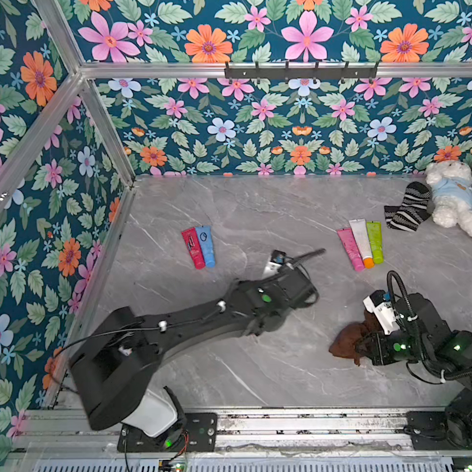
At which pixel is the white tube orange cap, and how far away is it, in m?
(360, 231), 1.062 m
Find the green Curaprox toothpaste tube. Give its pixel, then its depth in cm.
(374, 228), 108.2 cm
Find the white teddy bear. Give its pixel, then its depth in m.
(456, 203), 1.046 m
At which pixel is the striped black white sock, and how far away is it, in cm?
(417, 206), 111.8 cm
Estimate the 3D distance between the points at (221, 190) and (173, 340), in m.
0.763
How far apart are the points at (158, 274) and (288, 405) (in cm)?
48.4
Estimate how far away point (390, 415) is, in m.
0.781
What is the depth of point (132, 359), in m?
0.425
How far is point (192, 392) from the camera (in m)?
0.806
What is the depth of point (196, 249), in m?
1.018
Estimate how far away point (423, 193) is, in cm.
115.4
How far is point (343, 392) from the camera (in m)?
0.806
